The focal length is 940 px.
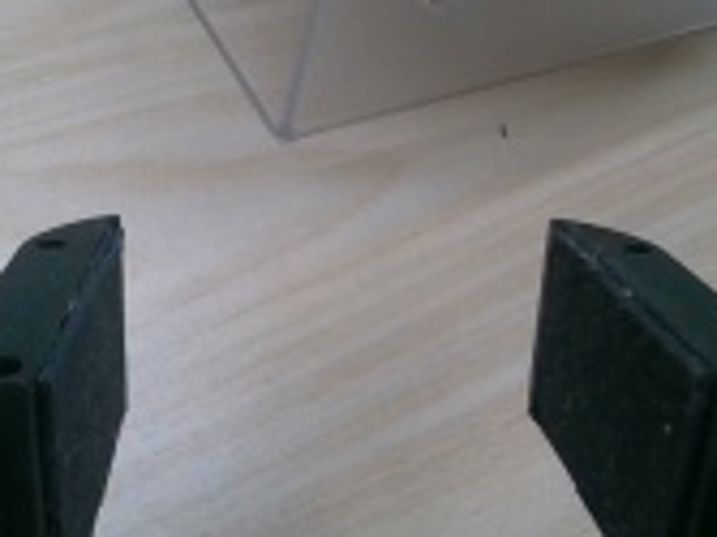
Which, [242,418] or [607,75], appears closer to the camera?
[242,418]

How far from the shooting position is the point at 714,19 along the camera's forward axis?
0.783ft

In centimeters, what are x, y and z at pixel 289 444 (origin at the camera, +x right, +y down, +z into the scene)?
(-1.1, 2.9, 15.0)

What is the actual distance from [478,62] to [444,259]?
0.153ft

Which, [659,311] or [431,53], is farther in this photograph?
[431,53]

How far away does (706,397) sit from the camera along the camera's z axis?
8.0cm

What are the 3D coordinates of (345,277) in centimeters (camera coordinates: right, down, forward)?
(-0.3, 0.2, 17.2)

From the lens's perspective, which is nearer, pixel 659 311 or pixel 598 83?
pixel 659 311

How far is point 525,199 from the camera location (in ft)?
0.637

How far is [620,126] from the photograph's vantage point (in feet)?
0.703

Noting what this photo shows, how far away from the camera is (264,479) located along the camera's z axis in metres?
0.146

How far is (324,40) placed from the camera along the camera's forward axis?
0.547ft

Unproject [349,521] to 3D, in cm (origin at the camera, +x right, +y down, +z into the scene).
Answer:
(-0.2, 4.0, 14.5)

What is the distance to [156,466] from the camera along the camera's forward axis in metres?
0.142

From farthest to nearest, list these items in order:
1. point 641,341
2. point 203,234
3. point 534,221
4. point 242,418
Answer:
1. point 534,221
2. point 203,234
3. point 242,418
4. point 641,341

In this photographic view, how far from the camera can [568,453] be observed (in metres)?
0.105

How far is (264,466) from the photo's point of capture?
5.78 inches

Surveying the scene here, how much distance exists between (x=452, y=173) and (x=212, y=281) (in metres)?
0.058

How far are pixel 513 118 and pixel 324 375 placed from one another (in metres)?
0.080

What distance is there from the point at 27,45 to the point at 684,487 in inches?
6.18

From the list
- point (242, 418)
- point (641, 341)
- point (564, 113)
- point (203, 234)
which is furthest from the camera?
point (564, 113)

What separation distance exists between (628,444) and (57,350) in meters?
0.054

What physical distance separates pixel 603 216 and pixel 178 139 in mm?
88
